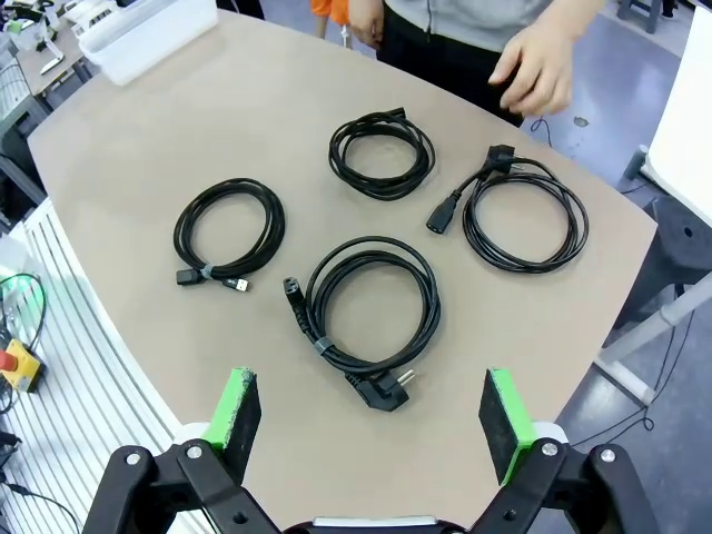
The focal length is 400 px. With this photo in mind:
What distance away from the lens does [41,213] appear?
804 mm

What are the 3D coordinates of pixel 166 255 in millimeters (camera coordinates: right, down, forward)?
(-260, -35, 507)

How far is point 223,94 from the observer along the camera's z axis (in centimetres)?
64.9

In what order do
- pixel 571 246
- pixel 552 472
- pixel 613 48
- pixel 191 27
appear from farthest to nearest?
pixel 613 48
pixel 191 27
pixel 571 246
pixel 552 472

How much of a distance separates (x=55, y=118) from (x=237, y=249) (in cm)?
74.4

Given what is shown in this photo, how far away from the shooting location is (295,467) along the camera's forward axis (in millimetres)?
378

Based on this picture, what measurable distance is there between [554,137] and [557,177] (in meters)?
1.421

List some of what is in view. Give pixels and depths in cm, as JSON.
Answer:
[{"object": "chunky angled plug", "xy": [383, 392], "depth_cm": 37.7}]

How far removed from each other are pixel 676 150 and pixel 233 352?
2.490 ft

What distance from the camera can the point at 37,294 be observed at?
695 millimetres

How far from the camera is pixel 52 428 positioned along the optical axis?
0.562 metres

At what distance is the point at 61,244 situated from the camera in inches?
29.38

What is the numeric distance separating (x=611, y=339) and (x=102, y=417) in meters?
1.505

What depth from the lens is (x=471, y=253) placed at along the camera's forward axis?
46.0 cm

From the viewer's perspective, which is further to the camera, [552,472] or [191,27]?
[191,27]

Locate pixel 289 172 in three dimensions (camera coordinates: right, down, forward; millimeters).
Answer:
(-93, -151, 542)

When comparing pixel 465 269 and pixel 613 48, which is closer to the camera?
pixel 465 269

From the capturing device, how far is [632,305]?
1.162 metres
